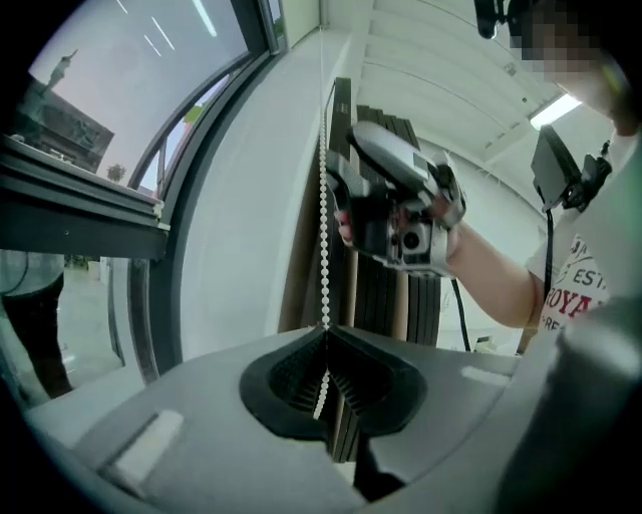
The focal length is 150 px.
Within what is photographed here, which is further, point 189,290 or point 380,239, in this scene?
point 189,290

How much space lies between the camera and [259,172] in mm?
302

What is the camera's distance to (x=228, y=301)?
290 millimetres

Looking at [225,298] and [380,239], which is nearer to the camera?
[380,239]

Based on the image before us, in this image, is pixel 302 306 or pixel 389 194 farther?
pixel 302 306

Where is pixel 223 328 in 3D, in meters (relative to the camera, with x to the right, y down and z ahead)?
(-0.225, 0.167, 0.288)

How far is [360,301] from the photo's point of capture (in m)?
0.44

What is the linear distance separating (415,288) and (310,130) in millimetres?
542

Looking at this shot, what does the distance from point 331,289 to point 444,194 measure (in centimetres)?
27.1

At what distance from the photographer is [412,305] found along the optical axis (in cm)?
43.1

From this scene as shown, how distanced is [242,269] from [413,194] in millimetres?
316

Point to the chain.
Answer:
(323, 201)

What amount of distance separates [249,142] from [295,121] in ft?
0.42

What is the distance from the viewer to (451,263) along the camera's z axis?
15.9cm

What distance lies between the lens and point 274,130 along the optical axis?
1.011 ft

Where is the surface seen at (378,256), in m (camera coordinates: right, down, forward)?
(0.065, 0.001, 0.169)

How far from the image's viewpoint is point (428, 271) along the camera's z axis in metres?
0.14

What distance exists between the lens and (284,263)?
0.34 metres
